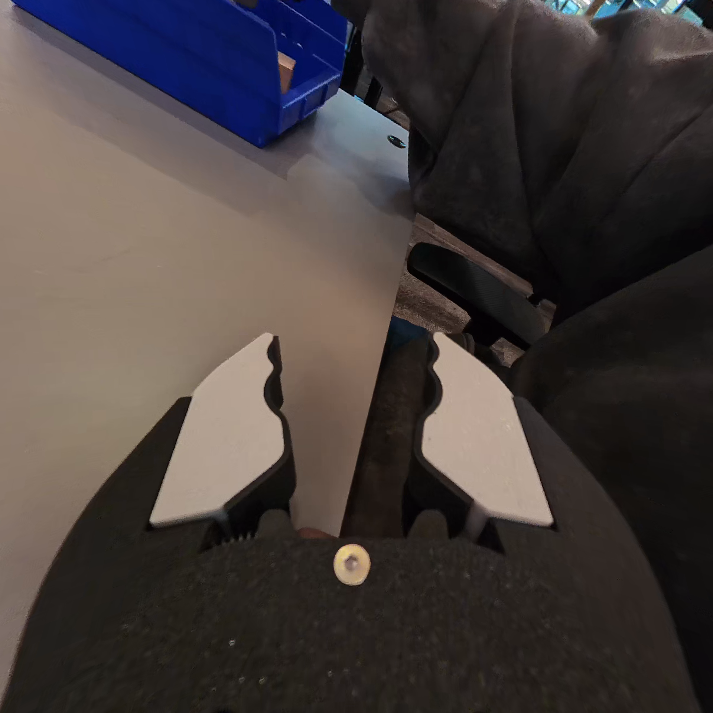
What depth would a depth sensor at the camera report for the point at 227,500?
6.2 centimetres
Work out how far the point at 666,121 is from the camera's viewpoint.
20.8 centimetres
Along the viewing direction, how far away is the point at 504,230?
31.2 centimetres
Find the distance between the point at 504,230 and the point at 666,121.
12.5 centimetres
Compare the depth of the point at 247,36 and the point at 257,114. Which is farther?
the point at 257,114
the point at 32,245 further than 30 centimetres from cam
no
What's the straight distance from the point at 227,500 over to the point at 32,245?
23.6 centimetres
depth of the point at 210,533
5.8 centimetres
